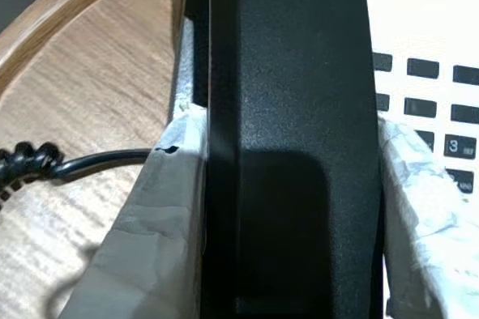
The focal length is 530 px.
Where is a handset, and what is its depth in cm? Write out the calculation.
Location: (288, 57)
Edge pixels: (209, 143), (377, 130)
Size in pixels = √((377 − 209)² + (143 − 130)²) = 169 px
True size ≈ 3.1 cm
Distance from the camera = focal length × true size / size in pixels = 530 × 3.1 / 169 = 9.7 cm
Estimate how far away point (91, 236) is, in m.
0.249
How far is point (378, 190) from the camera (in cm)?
9.6
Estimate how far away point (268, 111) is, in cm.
9.5
